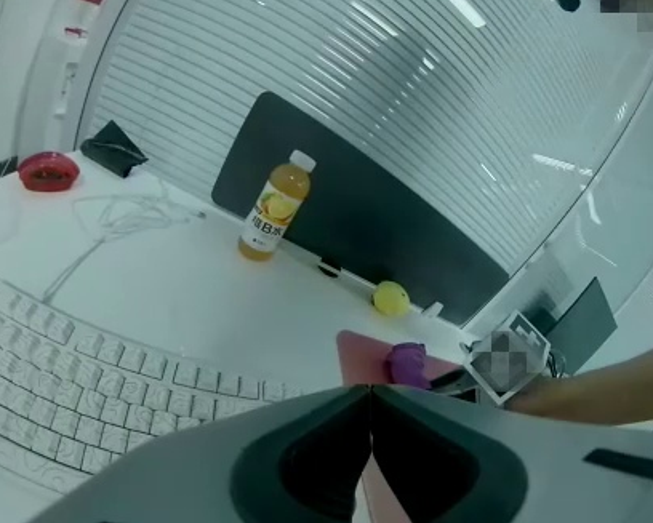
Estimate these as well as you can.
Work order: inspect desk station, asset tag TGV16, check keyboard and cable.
What's the z-distance of the orange drink bottle seen at 274,205 from the camera? Round it.
Answer:
approximately 38 cm
Compare the depth of the surface at 205,131 and the surface at 514,283; which is closer to the camera?
Answer:
the surface at 205,131
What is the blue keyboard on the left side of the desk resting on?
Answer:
The keyboard is white, not blue, and it is resting on a white desk.
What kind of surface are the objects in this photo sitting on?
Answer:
They are sitting on a smooth white desk or tabletop.
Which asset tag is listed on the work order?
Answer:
The asset tag listed is TGV16.
what is distance of the surface at 236,95 to the camera
Round it.
Answer:
approximately 40 cm
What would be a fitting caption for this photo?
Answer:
A gripper's view of a white desk with a keyboard, a bottled drink and a few small colourful items in front of window blinds.
Depth-wise, which is further back, the surface at 330,322 or the surface at 420,253?
Answer:
the surface at 420,253
